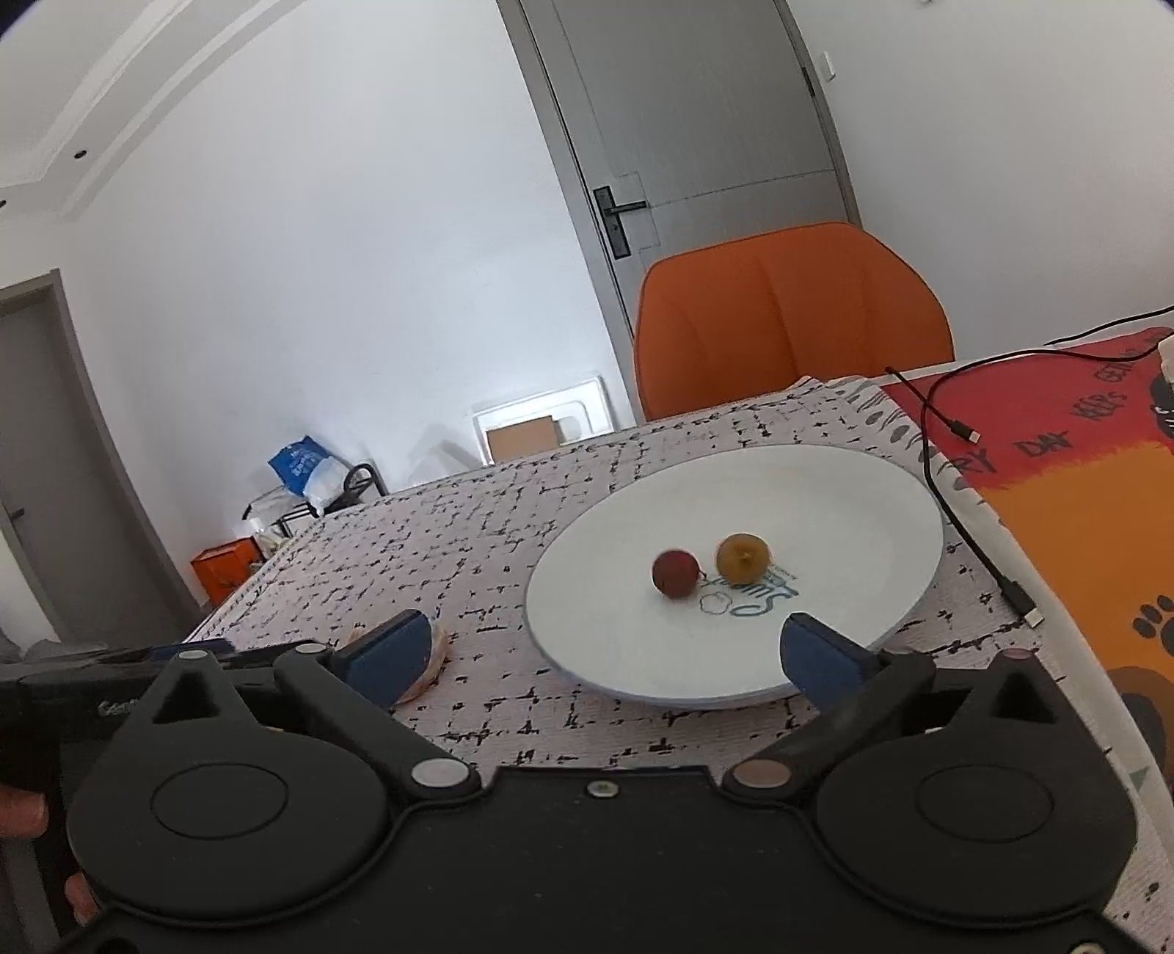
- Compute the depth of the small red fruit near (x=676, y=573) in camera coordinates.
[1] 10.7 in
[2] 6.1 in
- [1]
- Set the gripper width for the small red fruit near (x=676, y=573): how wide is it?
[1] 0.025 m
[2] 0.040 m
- [1]
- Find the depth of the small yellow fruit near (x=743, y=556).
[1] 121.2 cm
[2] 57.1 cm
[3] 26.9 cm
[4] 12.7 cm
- [3]
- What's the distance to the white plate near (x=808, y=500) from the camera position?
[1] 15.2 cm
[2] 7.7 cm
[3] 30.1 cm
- [3]
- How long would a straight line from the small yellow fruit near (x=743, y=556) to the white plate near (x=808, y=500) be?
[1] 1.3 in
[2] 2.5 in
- [2]
